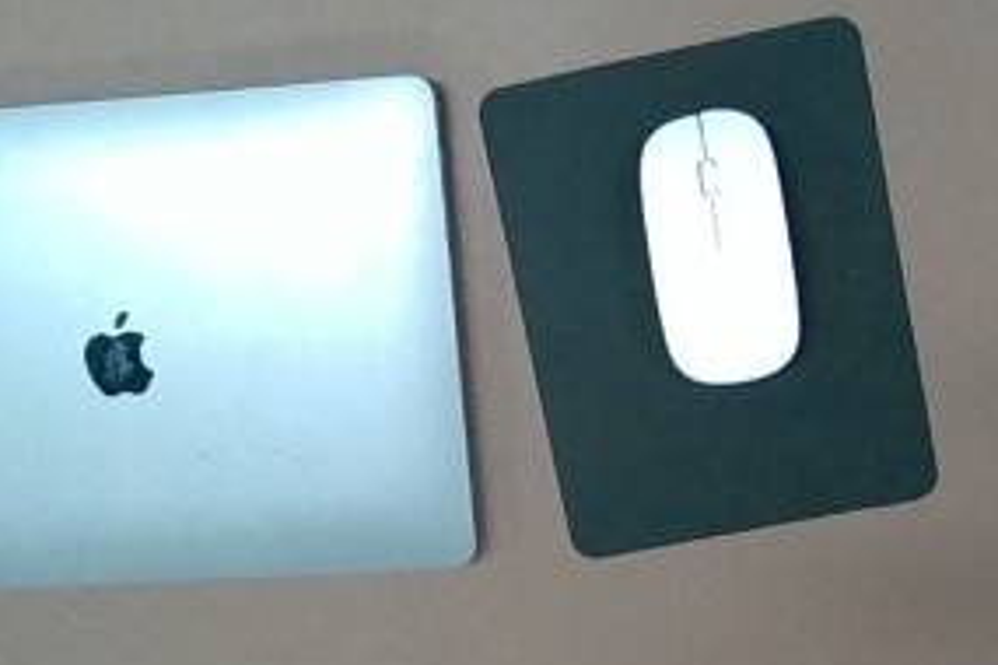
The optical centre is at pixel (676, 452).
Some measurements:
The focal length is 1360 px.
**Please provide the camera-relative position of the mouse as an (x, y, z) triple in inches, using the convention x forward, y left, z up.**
(22.0, -0.8, 3.4)

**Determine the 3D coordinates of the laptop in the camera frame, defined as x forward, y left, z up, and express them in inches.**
(23.3, 9.8, 2.0)

